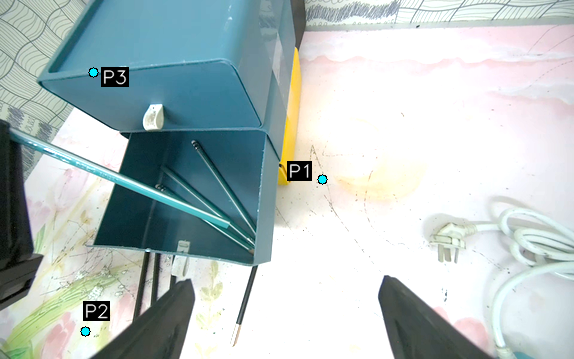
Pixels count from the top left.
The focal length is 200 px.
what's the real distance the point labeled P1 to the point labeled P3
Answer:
As the crow flies, the point labeled P1 to the point labeled P3 is 28.3 centimetres.
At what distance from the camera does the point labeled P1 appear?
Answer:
Relative to the camera, the point labeled P1 sits at a depth of 32.6 centimetres.
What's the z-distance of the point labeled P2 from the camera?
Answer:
The distance between the camera and the point labeled P2 comes out to 32.0 centimetres.
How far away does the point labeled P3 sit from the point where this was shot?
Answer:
Looking through the camera, the point labeled P3 is about 15.4 centimetres away.
